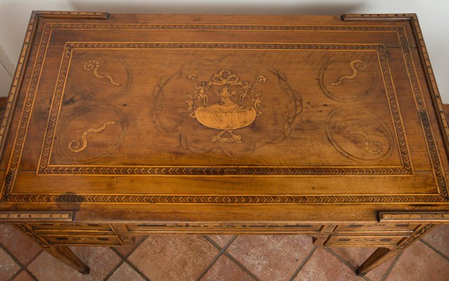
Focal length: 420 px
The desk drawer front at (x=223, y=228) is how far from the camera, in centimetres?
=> It's about 120 centimetres away.
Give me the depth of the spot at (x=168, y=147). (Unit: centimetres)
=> Close to 114 centimetres.
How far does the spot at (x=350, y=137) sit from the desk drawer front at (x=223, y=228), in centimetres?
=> About 44 centimetres apart.
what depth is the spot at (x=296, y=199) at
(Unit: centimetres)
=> Depth: 108 centimetres.
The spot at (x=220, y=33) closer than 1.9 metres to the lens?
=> yes
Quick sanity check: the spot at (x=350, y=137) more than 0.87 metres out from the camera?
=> yes
